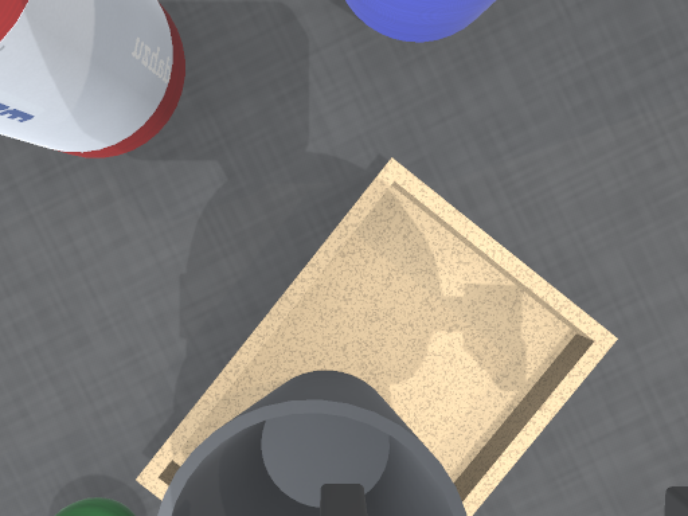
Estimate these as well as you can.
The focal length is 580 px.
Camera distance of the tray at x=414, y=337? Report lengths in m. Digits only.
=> 0.205
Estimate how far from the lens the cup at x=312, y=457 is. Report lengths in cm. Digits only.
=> 20.3
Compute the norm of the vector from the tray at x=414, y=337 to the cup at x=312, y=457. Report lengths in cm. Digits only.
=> 5.5
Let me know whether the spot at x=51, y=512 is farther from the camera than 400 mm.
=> no
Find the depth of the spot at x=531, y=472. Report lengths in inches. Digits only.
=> 8.2
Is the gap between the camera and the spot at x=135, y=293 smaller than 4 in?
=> no
